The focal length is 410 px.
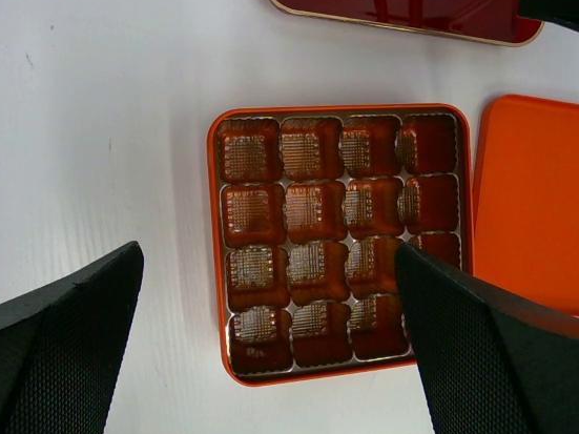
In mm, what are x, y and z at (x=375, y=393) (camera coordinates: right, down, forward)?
(72, 148, 352)

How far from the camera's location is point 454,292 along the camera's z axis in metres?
0.10

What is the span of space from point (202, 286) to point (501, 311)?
25.7 centimetres

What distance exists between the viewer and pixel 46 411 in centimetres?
8.7

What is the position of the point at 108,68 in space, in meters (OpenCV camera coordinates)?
(-0.131, -0.108, 0.291)

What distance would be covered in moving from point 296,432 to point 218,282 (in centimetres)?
16.4

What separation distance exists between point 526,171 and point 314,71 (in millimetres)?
205

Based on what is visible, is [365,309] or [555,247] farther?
[555,247]

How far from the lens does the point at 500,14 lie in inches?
13.67

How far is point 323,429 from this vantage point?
0.34 metres

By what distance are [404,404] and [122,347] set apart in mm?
298

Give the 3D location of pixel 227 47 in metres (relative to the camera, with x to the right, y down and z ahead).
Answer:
(-0.047, -0.128, 0.306)

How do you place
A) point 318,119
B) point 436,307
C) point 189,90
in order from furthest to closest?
point 189,90 > point 318,119 > point 436,307

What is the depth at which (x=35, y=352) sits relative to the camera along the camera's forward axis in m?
0.08

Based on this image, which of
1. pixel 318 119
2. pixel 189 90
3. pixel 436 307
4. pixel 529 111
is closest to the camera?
pixel 436 307

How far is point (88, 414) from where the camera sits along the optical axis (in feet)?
0.35

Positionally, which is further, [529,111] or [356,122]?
[529,111]

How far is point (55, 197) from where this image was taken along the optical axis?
29.1cm

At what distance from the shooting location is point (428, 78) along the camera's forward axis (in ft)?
1.11

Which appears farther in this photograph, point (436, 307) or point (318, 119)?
point (318, 119)

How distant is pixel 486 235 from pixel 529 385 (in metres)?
0.31

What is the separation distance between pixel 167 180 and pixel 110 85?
7.9 cm

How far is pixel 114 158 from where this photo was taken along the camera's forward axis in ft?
0.97
